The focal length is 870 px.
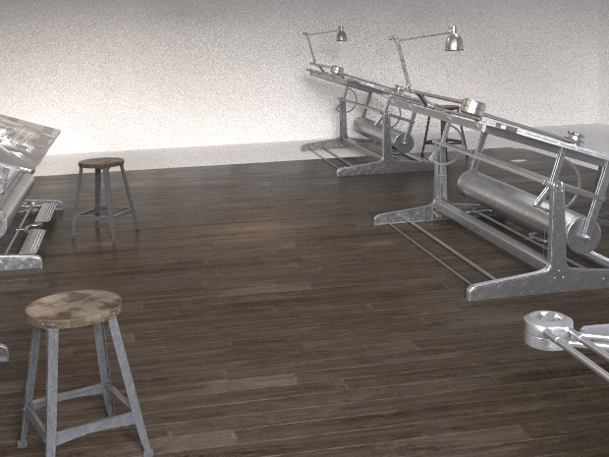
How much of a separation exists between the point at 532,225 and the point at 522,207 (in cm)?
17

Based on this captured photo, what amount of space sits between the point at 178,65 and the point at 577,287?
6.64 metres

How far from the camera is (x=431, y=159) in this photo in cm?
604

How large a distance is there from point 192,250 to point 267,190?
200 centimetres

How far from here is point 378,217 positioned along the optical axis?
6145 mm

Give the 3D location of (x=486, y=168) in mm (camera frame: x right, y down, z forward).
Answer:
(1726, -569, 8247)

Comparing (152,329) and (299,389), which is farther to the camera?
(152,329)

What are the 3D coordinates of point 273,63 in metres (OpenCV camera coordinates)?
(-0.37, -1.98, 10.34)

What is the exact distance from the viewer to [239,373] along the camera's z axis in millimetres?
3662

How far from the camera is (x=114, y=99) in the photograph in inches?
397

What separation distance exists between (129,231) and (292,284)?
181 cm

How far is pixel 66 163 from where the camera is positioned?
937 cm

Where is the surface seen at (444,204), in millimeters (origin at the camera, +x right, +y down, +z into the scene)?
(972, -166, 6072)

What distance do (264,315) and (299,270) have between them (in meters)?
0.79

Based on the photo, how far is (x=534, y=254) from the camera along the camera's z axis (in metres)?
4.78

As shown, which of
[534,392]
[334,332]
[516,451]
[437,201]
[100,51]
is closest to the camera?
[516,451]

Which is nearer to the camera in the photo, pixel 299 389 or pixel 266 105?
pixel 299 389

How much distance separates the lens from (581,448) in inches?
117

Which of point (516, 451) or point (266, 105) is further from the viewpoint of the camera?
point (266, 105)

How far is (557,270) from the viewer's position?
4.54 meters

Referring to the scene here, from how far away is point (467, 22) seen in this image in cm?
1070

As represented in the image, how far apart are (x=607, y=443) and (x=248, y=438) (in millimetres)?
1210

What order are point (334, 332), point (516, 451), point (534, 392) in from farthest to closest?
point (334, 332) → point (534, 392) → point (516, 451)
